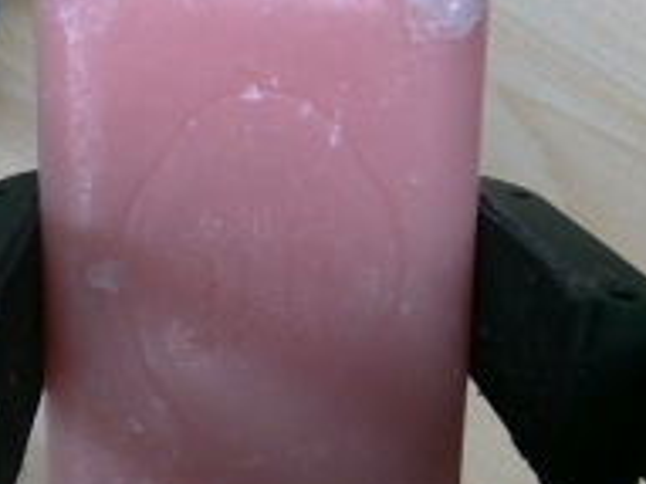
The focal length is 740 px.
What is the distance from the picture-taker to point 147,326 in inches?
3.24

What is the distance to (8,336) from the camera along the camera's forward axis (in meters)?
0.071

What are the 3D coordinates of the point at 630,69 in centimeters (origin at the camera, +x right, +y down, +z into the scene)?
(7.9, -4.6, 20.6)

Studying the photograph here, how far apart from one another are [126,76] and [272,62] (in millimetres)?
16

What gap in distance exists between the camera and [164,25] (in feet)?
0.246

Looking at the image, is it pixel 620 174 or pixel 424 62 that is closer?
pixel 424 62

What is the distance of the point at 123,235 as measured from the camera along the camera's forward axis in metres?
0.080

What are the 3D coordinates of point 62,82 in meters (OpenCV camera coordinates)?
(-0.028, -0.017, 0.076)

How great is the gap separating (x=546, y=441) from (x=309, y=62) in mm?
46

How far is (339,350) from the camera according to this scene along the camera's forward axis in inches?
3.39

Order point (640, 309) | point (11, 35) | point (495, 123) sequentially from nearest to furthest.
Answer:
point (640, 309) → point (11, 35) → point (495, 123)

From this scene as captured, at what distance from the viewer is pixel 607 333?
0.247 ft

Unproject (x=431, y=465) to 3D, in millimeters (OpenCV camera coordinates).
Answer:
(12, 26, 92)

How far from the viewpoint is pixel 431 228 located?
85 mm

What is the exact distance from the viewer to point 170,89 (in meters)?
0.077

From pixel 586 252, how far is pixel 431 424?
0.026 meters

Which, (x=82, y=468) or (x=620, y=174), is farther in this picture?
(x=620, y=174)

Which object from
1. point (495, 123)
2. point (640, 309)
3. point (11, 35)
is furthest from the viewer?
point (495, 123)

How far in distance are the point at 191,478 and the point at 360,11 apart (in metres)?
0.056

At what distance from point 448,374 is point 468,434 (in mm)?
141

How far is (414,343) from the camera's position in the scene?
0.088 m
